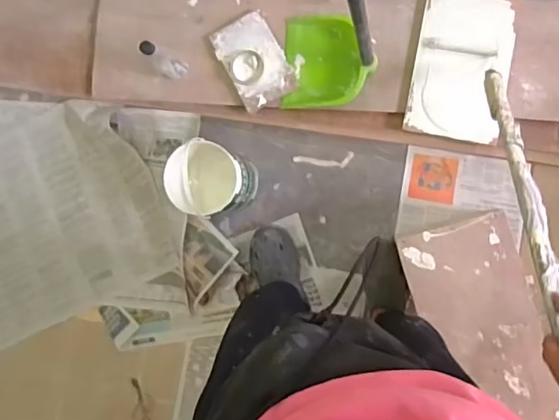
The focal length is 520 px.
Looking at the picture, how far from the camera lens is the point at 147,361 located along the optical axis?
4.989 ft

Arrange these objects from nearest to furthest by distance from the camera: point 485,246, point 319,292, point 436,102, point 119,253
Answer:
point 485,246, point 436,102, point 319,292, point 119,253

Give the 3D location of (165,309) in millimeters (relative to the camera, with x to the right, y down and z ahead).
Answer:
(-298, 262, 1500)

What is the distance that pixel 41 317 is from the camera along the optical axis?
1594 millimetres

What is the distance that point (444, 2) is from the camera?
1.23 metres

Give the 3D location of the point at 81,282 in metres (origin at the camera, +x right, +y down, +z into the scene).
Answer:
(-0.545, 0.194, 1.583)

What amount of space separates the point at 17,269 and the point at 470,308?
4.180 feet

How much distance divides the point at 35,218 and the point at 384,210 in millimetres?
1014

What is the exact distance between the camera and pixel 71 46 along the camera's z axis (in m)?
1.50

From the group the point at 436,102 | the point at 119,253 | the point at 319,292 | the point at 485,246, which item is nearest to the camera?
the point at 485,246

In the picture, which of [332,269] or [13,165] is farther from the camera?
[13,165]

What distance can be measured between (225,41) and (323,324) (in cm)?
96.7

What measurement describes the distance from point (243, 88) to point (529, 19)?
754 mm

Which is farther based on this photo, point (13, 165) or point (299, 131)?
point (13, 165)

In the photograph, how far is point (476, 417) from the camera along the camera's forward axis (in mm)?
420

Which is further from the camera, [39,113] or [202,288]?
[39,113]

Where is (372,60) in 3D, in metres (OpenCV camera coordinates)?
(0.224, -0.359, 1.207)

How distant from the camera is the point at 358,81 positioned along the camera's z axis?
126.9 centimetres

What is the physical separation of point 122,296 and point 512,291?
1027 millimetres

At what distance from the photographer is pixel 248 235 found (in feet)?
4.72

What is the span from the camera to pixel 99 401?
1574 mm

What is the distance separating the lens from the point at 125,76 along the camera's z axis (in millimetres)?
1467

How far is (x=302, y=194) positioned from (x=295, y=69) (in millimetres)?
332
